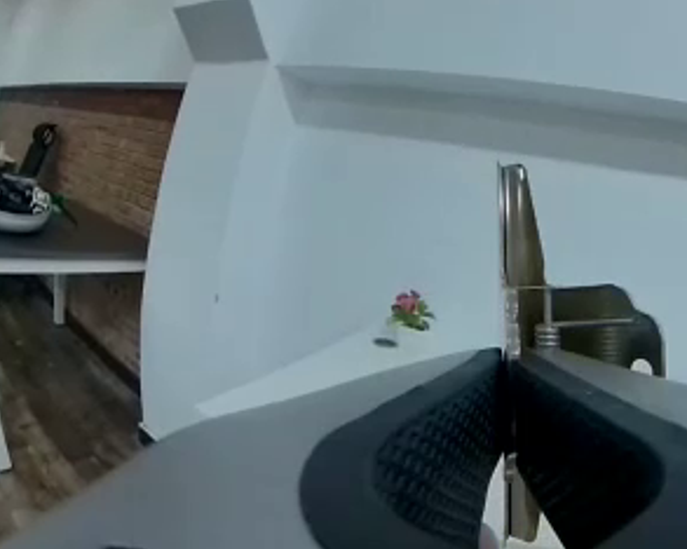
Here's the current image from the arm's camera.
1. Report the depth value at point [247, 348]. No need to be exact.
135cm
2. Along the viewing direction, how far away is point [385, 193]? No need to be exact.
107cm
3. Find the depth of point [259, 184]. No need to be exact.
120cm
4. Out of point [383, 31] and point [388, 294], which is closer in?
point [383, 31]
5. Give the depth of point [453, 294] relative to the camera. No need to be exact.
98cm
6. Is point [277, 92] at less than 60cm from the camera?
no
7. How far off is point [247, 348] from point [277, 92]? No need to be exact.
86cm
